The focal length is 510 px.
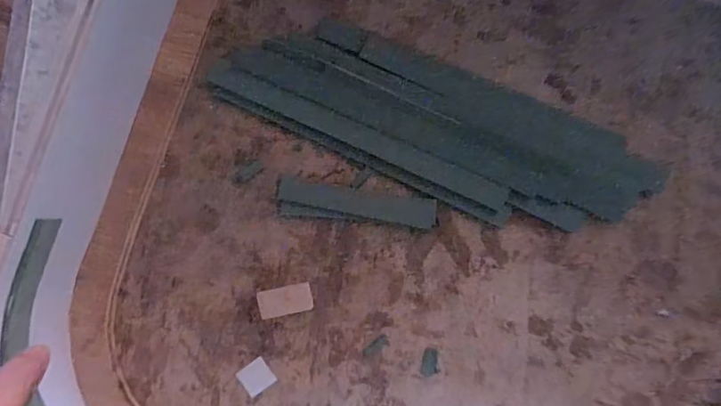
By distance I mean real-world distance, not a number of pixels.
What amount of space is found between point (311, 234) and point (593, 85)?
9.65 inches

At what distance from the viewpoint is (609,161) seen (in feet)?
1.260

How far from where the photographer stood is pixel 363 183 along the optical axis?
1.300 ft

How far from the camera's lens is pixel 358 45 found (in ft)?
1.284

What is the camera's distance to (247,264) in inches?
15.80

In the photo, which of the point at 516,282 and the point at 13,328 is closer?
the point at 13,328

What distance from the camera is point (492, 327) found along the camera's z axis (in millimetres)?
391

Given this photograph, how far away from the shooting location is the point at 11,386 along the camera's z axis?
305mm

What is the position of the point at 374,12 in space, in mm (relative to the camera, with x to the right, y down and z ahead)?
(11, -147, 391)

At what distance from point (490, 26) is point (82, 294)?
0.379 m

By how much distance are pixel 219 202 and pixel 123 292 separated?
105 mm

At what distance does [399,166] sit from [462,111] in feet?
0.211

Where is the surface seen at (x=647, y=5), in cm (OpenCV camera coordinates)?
(21.4, -14.7, 37.8)

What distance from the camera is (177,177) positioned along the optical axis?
1.320 ft

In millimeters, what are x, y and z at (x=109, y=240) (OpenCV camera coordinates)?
(-198, 30, 399)

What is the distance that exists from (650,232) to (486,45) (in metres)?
0.190

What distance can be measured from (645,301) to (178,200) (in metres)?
0.372

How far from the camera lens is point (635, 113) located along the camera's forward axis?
1.259ft

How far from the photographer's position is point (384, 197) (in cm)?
39.5

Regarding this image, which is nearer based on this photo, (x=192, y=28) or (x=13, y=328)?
(x=13, y=328)
